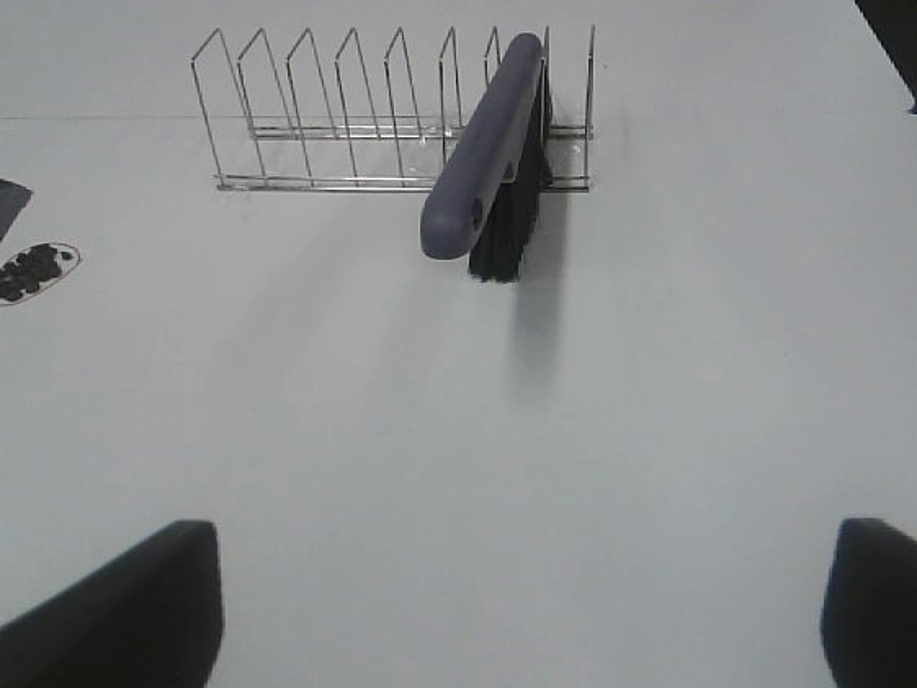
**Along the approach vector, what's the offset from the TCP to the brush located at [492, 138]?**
387 millimetres

